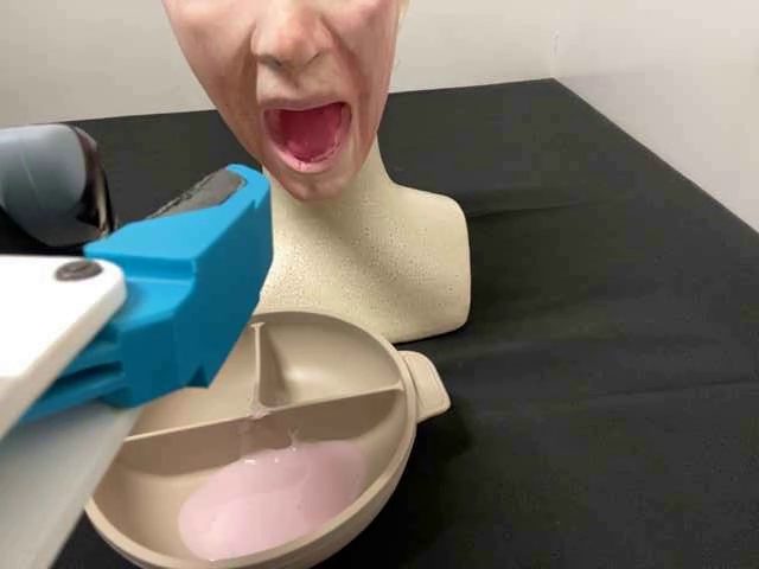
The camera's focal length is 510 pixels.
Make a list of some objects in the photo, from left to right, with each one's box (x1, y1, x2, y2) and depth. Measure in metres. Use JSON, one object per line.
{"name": "beige divided bowl", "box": [85, 312, 449, 568], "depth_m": 0.338}
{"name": "mannequin head", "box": [162, 0, 407, 200], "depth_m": 0.241}
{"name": "pink yogurt", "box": [179, 441, 366, 561], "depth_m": 0.278}

